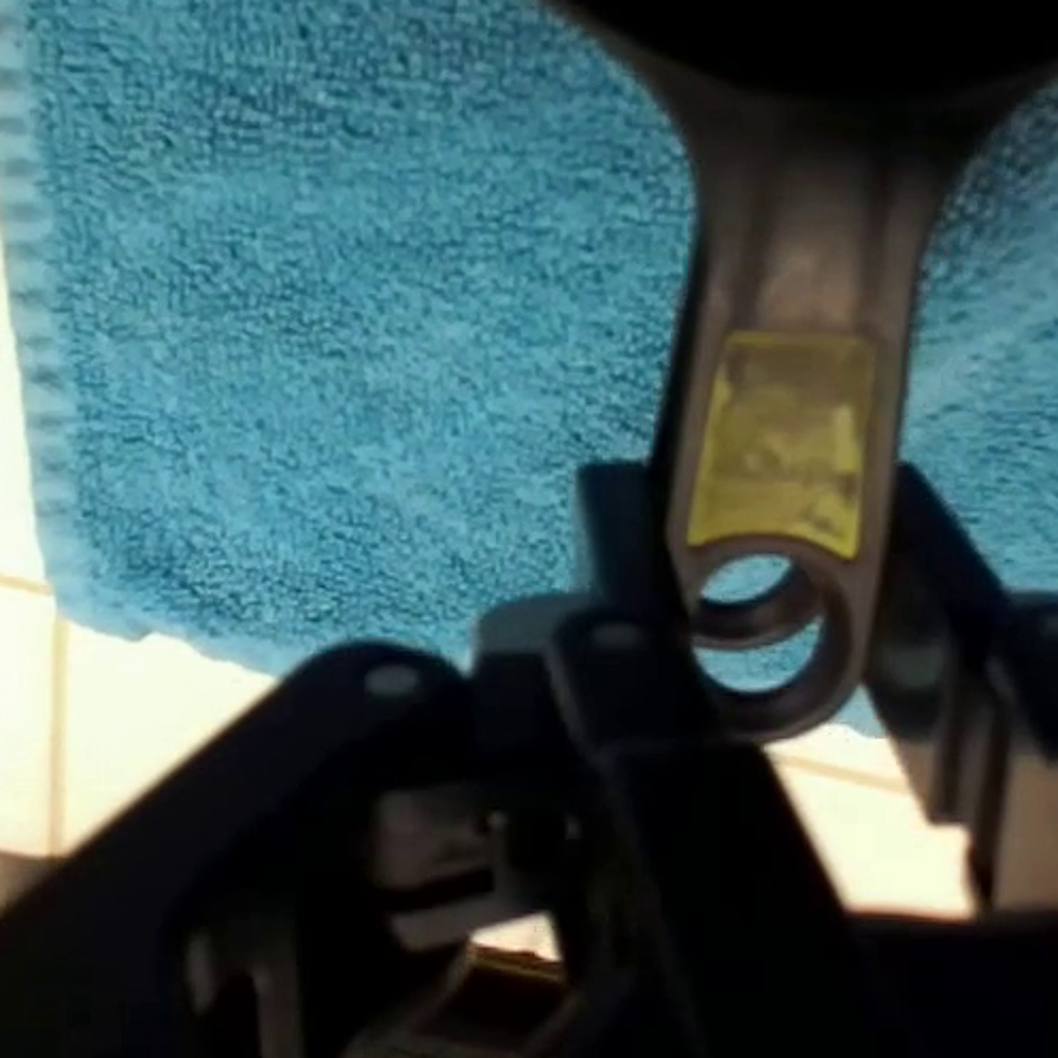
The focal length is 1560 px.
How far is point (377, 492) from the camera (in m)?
0.26
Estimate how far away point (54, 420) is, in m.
0.26
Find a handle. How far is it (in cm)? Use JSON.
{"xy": [820, 175], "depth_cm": 14.4}
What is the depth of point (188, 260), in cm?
23.3
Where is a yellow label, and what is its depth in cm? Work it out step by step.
Pixel: (792, 388)
Edge pixels: (773, 535), (791, 334)
Size in pixels = √((791 - 773)² + (535 - 334)²) = 202 px
Actual size ≈ 2.0 cm
Distance from the camera = focal length × actual size / size in pixels = 1560 × 2.0 / 202 = 15.4 cm
